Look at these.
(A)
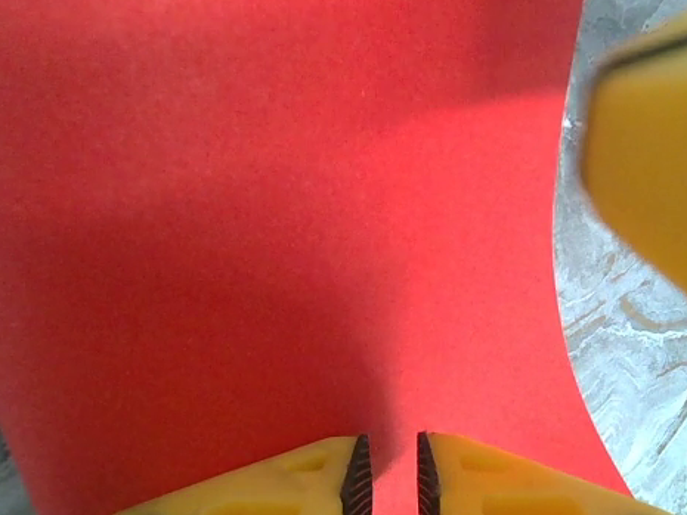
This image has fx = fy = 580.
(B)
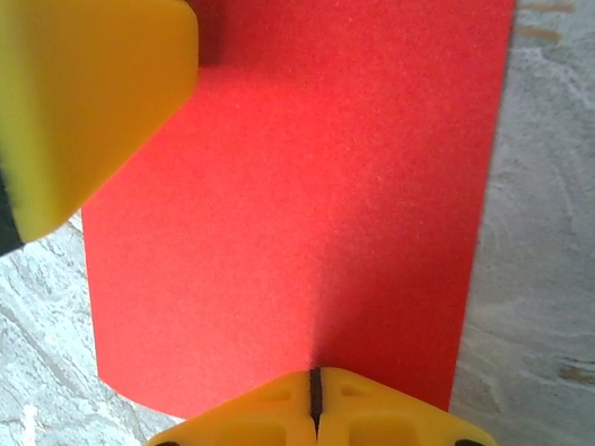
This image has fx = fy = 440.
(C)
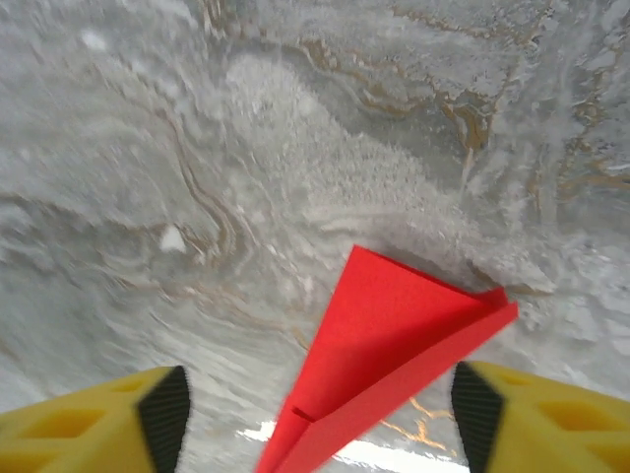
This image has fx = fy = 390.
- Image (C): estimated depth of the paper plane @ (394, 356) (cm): 18.9
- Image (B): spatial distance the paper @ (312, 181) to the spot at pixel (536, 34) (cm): 4.2
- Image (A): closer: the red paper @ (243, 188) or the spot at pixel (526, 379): red paper @ (243, 188)
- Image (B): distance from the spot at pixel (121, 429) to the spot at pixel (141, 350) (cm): 3.8
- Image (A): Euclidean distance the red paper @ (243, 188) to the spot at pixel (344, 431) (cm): 4.4
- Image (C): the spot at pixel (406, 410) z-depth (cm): 20.1
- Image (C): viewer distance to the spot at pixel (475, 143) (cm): 19.4
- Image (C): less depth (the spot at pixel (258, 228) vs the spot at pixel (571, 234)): spot at pixel (571, 234)
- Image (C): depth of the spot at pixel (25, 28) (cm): 33.5
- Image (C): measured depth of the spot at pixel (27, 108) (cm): 32.9
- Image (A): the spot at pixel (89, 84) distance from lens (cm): 6.6
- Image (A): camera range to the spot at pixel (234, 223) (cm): 7.9
